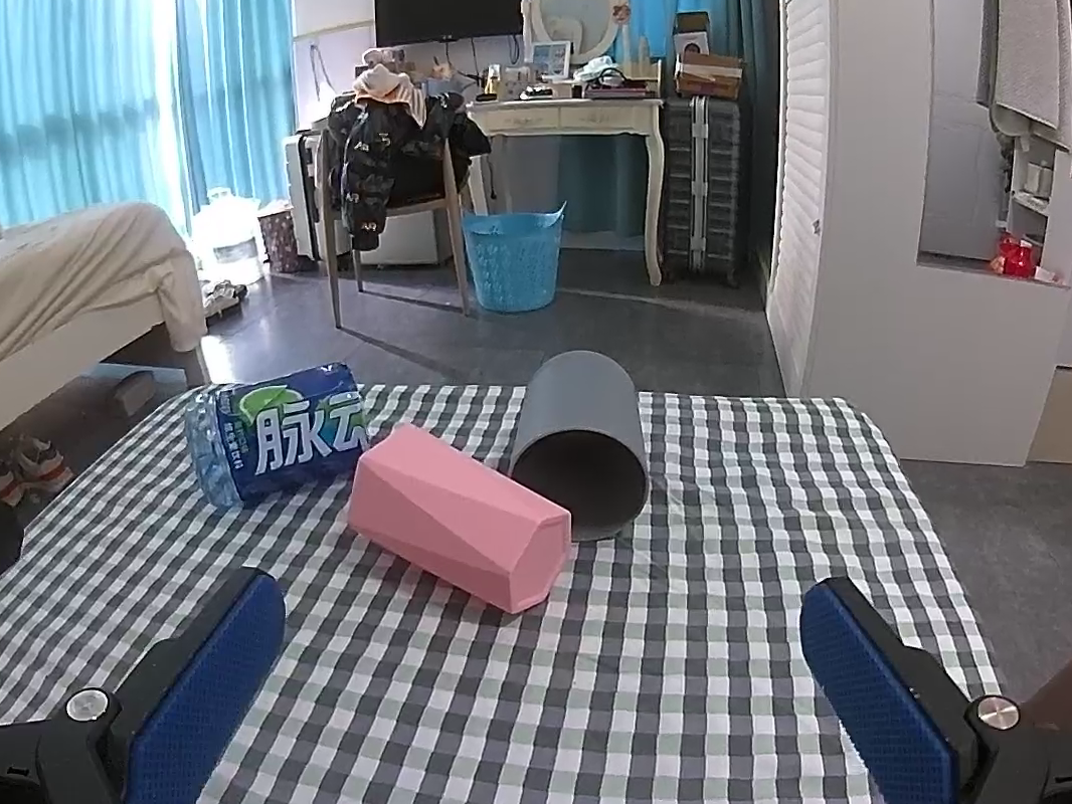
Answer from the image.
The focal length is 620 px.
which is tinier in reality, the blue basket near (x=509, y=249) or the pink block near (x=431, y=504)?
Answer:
The pink block.
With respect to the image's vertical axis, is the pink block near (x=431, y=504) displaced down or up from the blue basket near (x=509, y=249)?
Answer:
Down.
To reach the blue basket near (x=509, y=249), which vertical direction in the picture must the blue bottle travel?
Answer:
Up.
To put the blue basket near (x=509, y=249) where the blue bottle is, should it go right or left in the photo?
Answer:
Left.
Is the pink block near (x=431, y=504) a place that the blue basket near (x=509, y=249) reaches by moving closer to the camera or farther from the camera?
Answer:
Closer.
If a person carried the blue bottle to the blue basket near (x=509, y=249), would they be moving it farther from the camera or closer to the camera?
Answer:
Farther.
